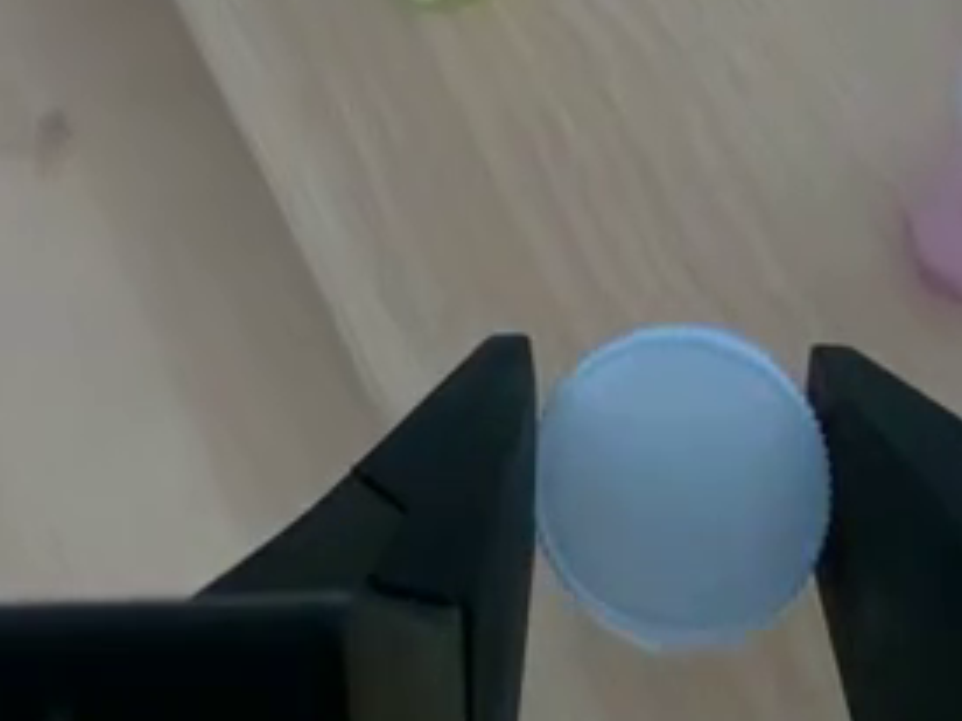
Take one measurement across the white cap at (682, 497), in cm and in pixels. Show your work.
Physical span: about 2.7 cm
Endpoints: (682, 327), (682, 649)
Span in the image = 649 - 327 = 322 px
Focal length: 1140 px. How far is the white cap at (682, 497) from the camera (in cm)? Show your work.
Distance from the camera = focal length * physical span / span in the image = 1140 * 2.7 / 322 = 9.6 cm
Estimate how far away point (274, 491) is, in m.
0.22
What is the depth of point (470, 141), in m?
0.18
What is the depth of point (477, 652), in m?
0.07
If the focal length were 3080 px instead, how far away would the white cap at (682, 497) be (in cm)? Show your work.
Distance from the camera = focal length * physical span / span in the image = 3080 * 2.7 / 322 = 25.8 cm
